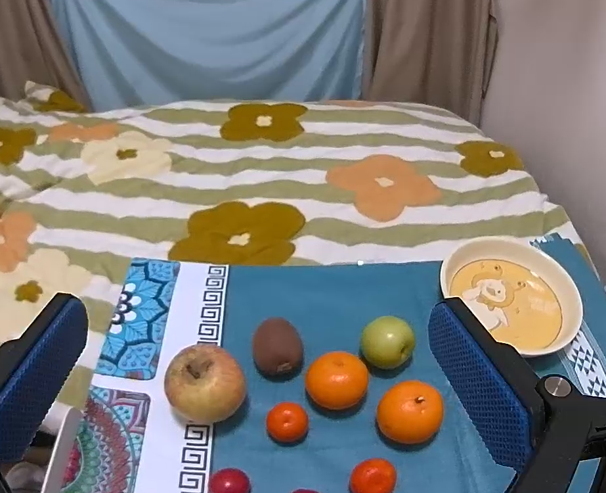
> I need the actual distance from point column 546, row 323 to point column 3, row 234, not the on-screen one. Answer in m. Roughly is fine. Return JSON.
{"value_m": 1.09}
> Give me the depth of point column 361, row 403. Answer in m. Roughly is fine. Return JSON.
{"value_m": 0.38}
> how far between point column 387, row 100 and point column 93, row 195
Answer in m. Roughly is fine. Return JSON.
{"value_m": 1.18}
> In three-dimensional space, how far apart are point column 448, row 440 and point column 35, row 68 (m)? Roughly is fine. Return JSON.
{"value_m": 1.85}
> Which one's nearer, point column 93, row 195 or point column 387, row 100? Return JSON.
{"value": "point column 93, row 195"}
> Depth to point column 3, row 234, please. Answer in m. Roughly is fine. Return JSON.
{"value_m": 0.79}
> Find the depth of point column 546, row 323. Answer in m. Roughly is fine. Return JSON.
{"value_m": 0.44}
